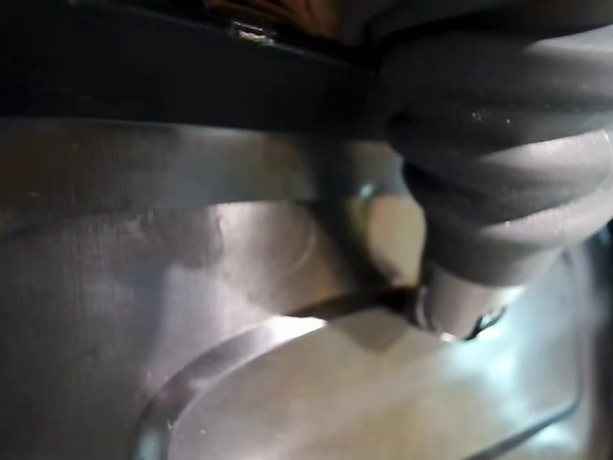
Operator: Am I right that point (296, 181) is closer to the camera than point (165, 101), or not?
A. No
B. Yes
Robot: A.
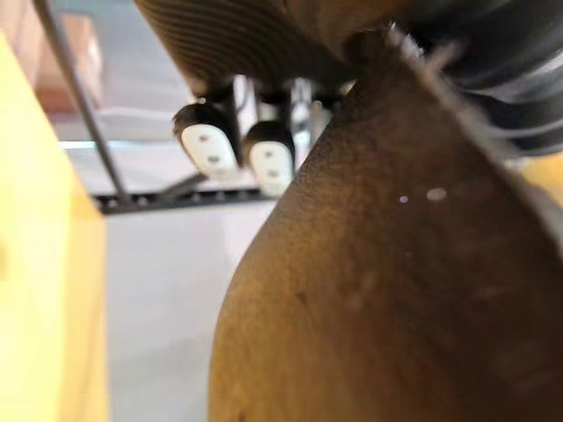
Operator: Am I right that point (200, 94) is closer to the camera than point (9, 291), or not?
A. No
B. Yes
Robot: B.
